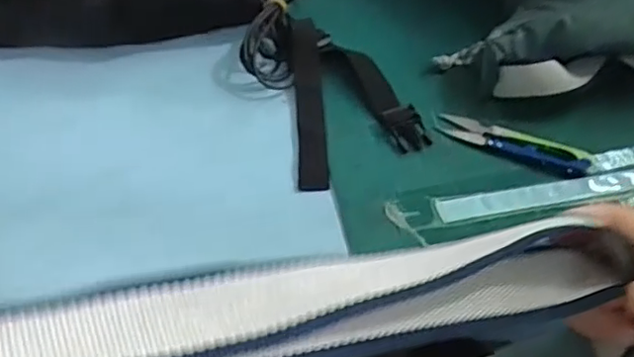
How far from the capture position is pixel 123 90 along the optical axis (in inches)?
21.82

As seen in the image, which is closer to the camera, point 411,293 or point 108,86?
point 411,293

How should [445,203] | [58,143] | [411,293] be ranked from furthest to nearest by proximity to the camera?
[58,143], [445,203], [411,293]

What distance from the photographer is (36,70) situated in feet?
1.82

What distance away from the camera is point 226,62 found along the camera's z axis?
0.57 meters

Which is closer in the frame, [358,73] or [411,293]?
[411,293]

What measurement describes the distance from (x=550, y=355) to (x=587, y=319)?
3.1cm

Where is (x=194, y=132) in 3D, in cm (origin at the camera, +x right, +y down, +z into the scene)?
(-10.3, -3.9, 52.5)

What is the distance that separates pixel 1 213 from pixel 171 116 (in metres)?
0.15

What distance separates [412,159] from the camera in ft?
1.61

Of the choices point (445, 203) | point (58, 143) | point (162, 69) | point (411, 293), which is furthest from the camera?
point (162, 69)

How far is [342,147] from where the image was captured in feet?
1.64

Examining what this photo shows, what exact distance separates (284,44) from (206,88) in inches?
3.14

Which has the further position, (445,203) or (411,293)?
(445,203)

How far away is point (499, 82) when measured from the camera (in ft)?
1.67

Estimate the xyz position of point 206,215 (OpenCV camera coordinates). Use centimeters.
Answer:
(-8.5, 2.8, 48.0)

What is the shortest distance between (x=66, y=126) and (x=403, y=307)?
1.221 ft

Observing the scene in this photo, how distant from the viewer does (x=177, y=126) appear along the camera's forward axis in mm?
529

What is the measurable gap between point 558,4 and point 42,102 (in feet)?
1.45

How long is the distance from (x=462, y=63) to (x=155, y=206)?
0.29 meters

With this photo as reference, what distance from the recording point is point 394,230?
1.457ft

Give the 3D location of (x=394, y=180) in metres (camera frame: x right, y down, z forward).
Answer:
(0.059, 0.002, 0.478)

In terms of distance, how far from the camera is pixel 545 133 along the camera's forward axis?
523 millimetres
